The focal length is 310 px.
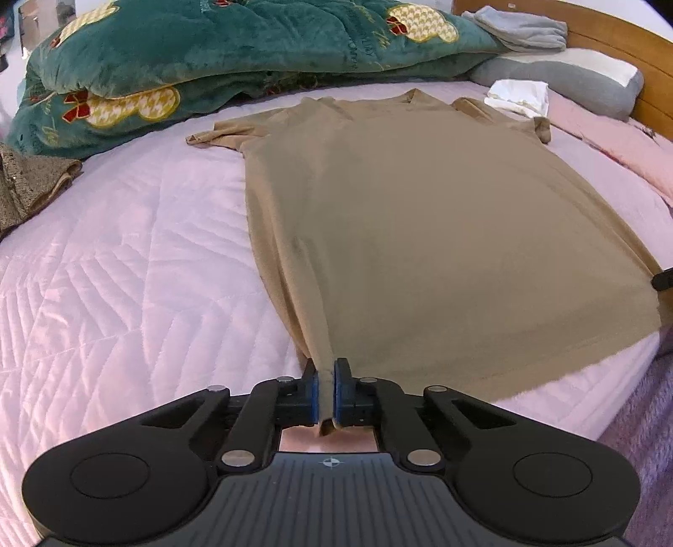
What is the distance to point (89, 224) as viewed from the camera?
30.9cm

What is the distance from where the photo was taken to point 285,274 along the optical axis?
0.199 metres

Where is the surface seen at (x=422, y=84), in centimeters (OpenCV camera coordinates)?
(27.5, -62.7, 77.3)

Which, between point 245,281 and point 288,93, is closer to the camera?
point 245,281

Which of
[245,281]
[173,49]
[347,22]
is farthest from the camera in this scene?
[347,22]

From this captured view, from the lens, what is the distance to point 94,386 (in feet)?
0.514

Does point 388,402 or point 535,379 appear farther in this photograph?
point 535,379

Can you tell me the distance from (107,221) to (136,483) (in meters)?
0.372

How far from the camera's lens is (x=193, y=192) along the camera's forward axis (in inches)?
12.99

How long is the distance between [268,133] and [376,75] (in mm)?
539

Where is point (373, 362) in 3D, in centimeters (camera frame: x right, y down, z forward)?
(2.3, 3.7, 16.6)

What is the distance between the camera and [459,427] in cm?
7.0

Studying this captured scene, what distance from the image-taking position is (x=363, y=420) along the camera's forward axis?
0.097 metres

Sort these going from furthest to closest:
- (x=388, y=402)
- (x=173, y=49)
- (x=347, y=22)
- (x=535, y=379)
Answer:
(x=347, y=22) > (x=173, y=49) > (x=535, y=379) > (x=388, y=402)

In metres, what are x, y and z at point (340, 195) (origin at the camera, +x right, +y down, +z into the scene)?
(0.008, -0.086, 0.272)

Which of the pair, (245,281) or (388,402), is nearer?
(388,402)

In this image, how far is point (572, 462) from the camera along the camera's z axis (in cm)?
4.7

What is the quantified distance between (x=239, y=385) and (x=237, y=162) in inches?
12.65

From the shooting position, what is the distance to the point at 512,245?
228 mm

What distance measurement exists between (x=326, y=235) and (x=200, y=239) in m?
0.116

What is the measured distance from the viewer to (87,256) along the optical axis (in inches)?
10.26

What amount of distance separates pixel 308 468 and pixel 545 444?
0.184 feet

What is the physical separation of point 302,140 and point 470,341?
13.08 inches
